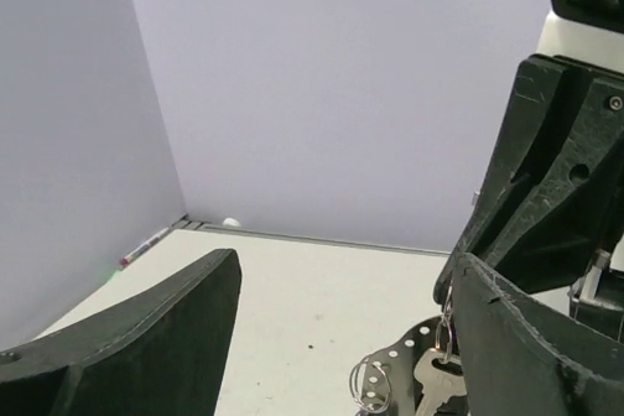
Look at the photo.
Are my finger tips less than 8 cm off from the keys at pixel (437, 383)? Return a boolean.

false

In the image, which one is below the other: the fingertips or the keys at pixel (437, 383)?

the keys at pixel (437, 383)

